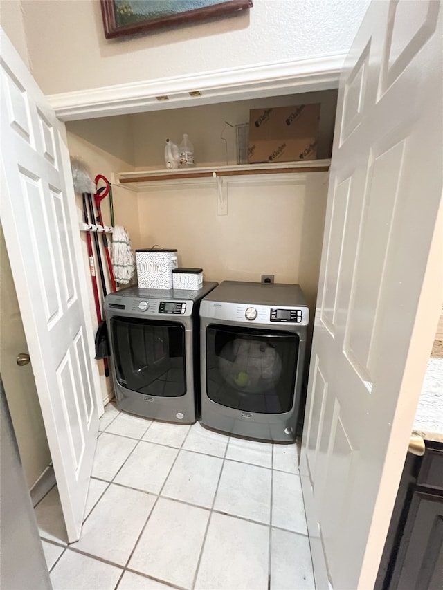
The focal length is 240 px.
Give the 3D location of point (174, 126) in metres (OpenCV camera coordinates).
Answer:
(-0.40, -1.42, 2.06)

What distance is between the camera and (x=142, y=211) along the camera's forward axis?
2.26 metres

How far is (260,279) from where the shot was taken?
2121 millimetres

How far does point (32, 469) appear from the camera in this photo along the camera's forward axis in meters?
1.30

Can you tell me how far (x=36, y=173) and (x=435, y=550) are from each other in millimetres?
1731

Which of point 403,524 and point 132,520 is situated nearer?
point 403,524

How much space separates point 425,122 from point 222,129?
1914 millimetres

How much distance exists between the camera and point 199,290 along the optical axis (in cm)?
180

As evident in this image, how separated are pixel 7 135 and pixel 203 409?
1686mm

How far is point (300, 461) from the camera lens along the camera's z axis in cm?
142

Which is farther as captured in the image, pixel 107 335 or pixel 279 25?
pixel 107 335

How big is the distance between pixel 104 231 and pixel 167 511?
5.65 feet

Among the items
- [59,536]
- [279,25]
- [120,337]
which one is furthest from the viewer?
[120,337]

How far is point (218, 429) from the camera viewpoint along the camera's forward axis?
1.70 m

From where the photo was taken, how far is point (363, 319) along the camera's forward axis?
0.63m

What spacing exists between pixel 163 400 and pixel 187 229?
1.41m

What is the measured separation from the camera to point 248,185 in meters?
1.96

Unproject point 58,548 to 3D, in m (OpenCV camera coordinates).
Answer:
(-0.72, 1.13, 1.08)

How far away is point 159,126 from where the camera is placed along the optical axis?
210 cm

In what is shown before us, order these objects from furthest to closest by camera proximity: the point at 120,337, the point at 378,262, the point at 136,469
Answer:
1. the point at 120,337
2. the point at 136,469
3. the point at 378,262

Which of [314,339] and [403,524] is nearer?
[403,524]

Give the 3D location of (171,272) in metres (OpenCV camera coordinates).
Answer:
(-0.38, -0.17, 1.84)

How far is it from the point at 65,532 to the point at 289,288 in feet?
6.11
